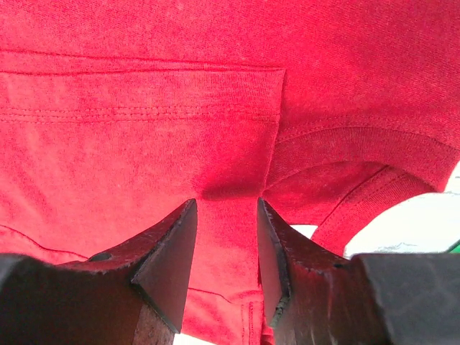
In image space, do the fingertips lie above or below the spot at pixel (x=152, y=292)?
The fingertips appear above the spot at pixel (x=152, y=292) in the frame.
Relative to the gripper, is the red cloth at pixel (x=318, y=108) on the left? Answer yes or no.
No.
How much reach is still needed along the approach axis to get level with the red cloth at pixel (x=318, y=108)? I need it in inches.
1.2 inches along the approach axis.
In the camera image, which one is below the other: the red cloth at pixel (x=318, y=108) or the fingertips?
The fingertips appear below the red cloth at pixel (x=318, y=108) in the camera image.
